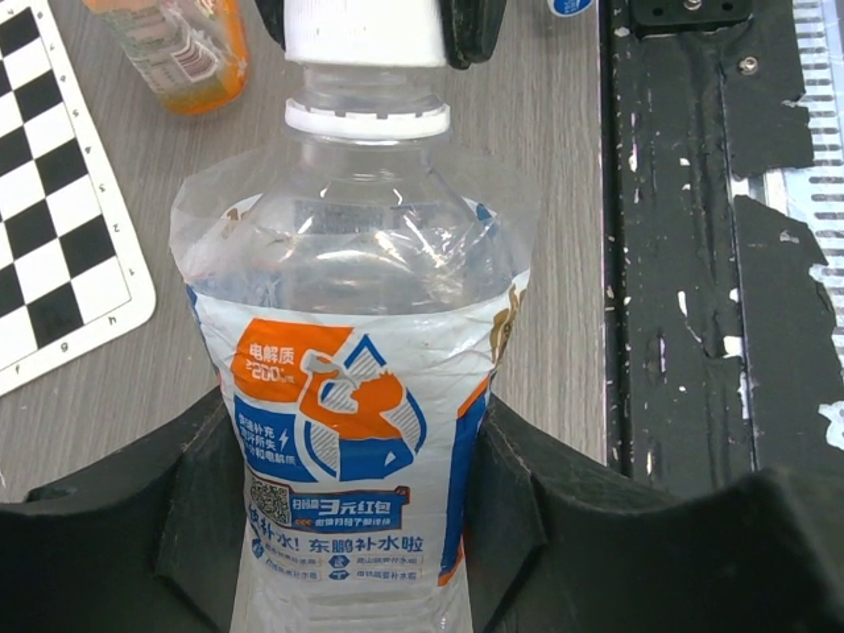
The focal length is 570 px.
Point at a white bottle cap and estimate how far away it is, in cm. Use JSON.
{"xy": [339, 32], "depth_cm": 8.6}
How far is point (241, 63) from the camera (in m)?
0.392
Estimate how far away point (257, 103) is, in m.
0.410
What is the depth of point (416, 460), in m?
0.105
